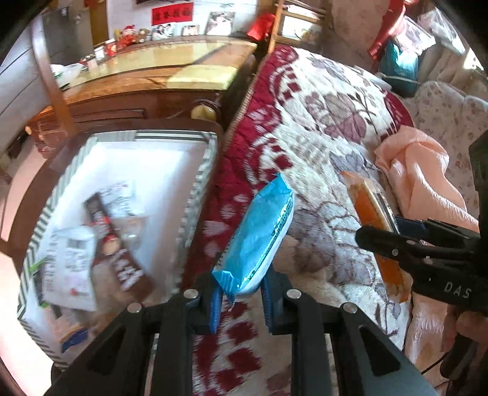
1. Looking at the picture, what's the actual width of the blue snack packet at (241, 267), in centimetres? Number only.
2.4
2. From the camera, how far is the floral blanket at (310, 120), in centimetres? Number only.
36.9
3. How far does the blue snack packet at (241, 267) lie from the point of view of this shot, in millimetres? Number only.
85
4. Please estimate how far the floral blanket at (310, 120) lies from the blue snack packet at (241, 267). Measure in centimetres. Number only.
39.9
